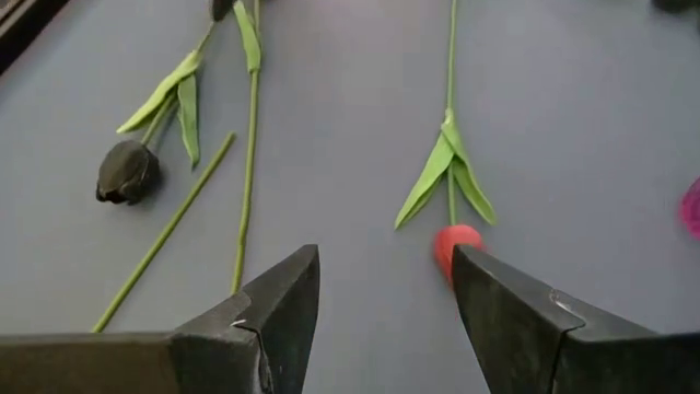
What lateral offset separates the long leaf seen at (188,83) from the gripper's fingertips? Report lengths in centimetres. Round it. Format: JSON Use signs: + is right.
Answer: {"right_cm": -15}
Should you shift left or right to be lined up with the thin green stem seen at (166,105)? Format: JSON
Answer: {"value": "left"}
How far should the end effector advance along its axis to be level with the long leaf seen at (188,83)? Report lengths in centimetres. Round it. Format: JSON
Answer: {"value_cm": 21}
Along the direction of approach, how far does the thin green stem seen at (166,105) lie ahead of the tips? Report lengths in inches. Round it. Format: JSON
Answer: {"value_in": 8}
